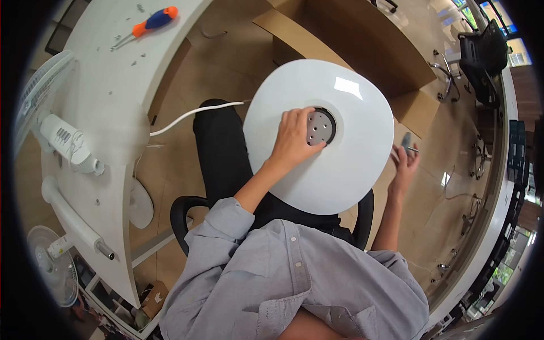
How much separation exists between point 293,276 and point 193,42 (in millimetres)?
1253

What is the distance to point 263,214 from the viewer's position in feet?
1.578

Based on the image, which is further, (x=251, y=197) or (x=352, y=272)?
(x=251, y=197)

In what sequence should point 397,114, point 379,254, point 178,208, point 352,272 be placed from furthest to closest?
1. point 397,114
2. point 178,208
3. point 379,254
4. point 352,272

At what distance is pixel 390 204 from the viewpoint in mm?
367

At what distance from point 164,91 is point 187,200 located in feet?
2.746

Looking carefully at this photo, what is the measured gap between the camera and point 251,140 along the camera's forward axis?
1.590 ft

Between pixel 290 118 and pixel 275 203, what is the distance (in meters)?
0.248

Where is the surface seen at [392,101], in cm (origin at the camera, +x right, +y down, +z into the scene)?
(42.9, -21.5, 54.3)

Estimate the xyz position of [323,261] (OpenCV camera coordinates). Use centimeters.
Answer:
(8.2, 19.7, 28.2)

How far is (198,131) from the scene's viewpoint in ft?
1.358

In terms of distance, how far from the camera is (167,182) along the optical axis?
0.956m

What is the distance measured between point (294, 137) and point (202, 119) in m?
0.243

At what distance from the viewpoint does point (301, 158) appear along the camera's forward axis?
1.191ft

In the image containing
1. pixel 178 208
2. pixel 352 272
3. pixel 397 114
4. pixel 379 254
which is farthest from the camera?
pixel 397 114

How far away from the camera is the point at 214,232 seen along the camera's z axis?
1.069 ft

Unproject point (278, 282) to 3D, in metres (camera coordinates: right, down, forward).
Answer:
(-0.003, 0.198, 0.224)

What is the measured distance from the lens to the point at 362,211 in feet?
1.472

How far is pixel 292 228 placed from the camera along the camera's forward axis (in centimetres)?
37.6

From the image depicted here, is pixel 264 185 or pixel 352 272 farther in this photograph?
pixel 264 185

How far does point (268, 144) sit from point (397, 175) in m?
0.343

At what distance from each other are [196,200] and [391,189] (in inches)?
21.87

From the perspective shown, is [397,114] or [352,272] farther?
[397,114]
